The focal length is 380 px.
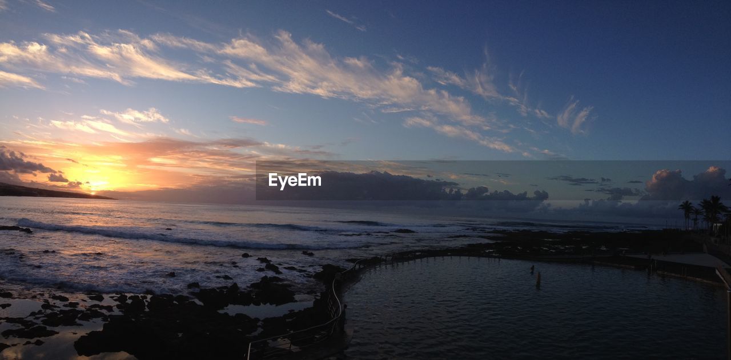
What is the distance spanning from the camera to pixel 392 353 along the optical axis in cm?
1675

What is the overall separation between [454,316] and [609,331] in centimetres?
826

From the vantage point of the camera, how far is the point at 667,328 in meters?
21.1

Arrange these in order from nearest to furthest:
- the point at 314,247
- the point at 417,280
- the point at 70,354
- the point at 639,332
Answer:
the point at 70,354 → the point at 639,332 → the point at 417,280 → the point at 314,247

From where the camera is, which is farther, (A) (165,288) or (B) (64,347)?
(A) (165,288)

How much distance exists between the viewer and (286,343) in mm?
15633

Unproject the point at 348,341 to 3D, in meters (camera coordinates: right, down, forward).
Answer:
(-0.82, 7.62, 17.75)

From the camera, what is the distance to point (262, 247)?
59906mm

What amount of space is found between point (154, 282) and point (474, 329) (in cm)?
2577

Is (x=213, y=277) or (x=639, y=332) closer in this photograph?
(x=639, y=332)

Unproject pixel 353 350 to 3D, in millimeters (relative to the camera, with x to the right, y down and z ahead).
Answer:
(-523, 7615, 16781)

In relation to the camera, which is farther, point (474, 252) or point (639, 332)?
point (474, 252)

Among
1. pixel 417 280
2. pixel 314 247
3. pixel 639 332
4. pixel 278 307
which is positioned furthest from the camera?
pixel 314 247

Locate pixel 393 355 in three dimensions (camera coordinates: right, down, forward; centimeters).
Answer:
(122, 771, 1648)

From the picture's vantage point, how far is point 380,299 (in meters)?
26.6

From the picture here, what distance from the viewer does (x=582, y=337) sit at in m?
19.6

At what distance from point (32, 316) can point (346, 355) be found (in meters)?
18.4

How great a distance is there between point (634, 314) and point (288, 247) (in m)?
47.0

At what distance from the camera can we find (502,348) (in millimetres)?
17734

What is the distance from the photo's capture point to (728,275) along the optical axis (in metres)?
30.9

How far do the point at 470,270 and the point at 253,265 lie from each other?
77.4 ft

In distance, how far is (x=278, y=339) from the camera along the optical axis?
1791 cm

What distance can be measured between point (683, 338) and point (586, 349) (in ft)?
20.6
